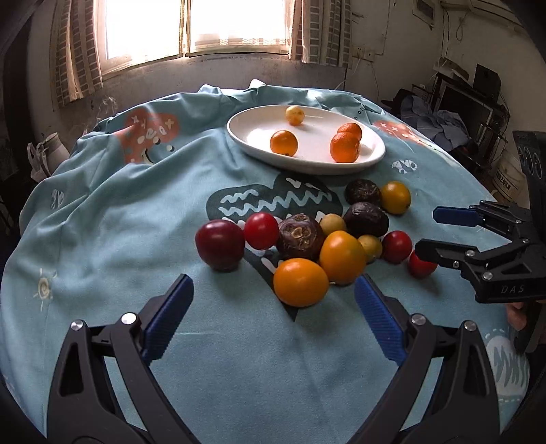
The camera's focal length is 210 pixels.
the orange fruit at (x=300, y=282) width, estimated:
0.040m
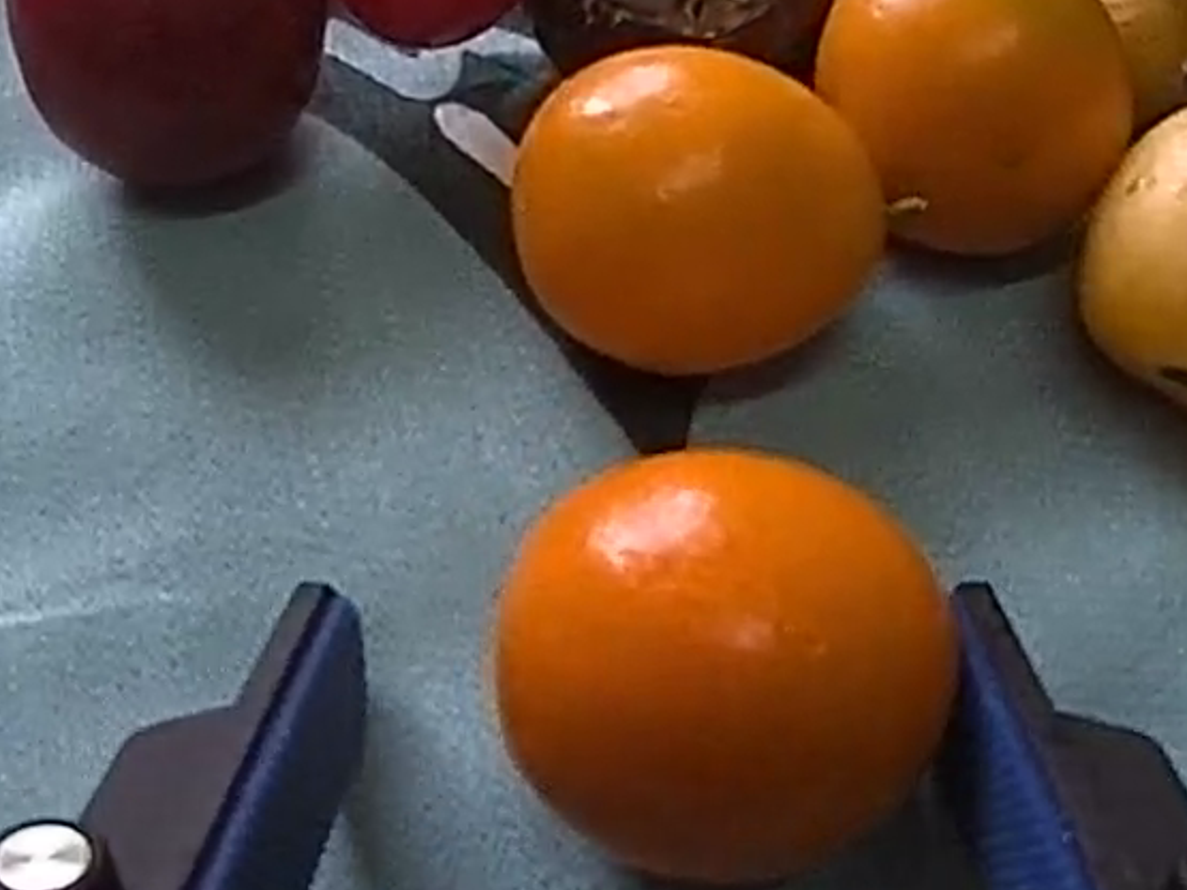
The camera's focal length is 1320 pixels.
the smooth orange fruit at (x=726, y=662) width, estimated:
0.036m
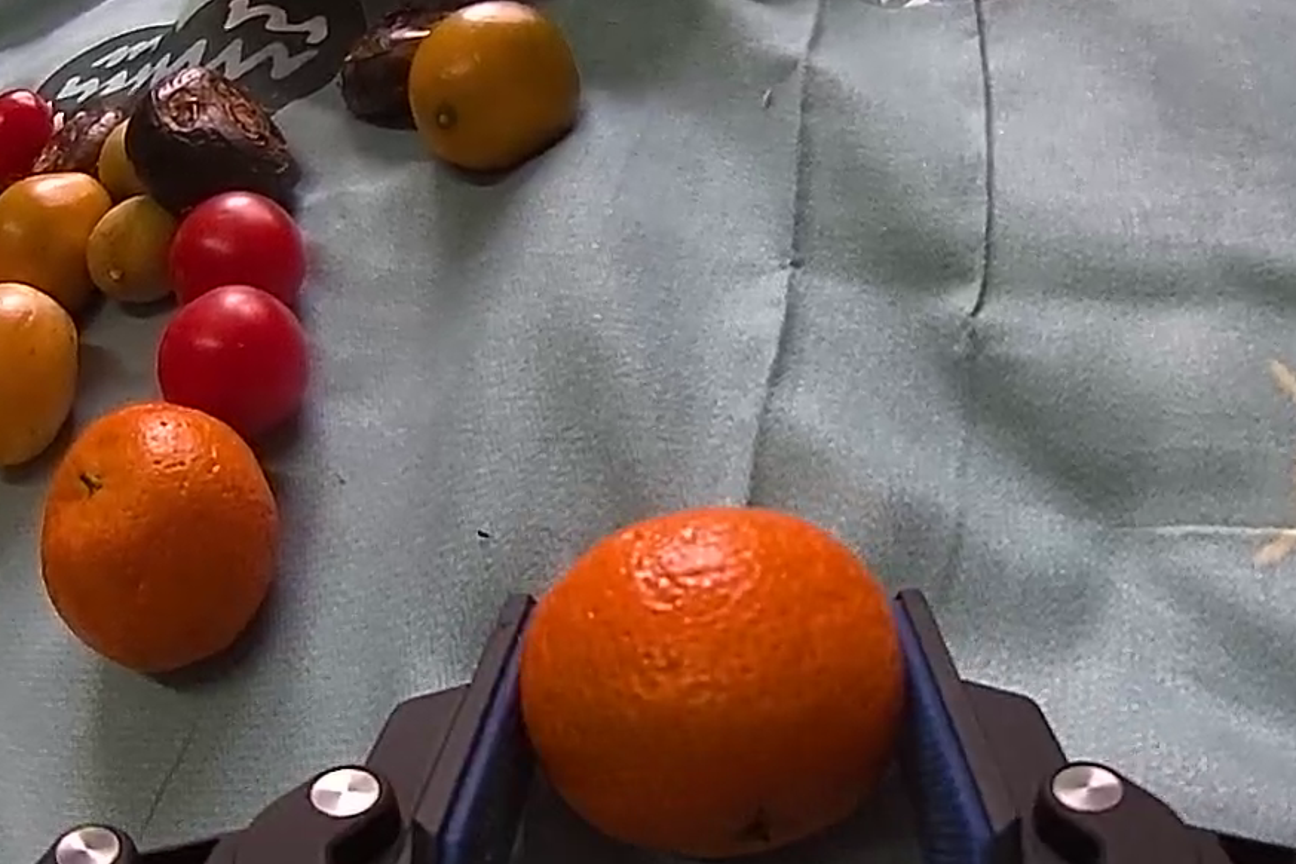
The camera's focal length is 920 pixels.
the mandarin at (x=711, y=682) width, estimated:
0.042m
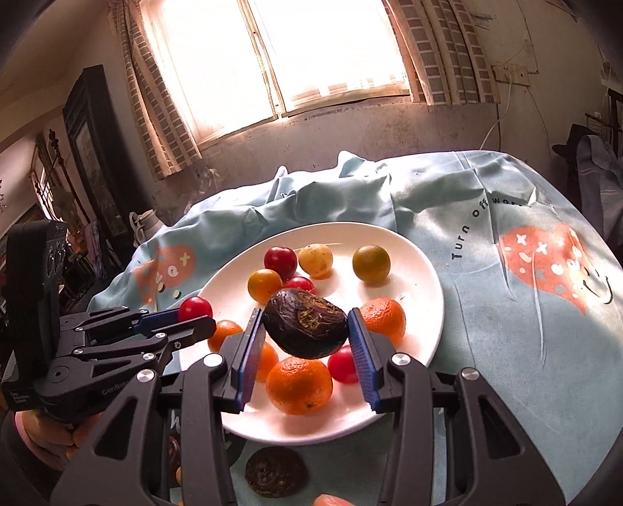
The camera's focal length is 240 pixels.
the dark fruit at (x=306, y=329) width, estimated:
0.042m
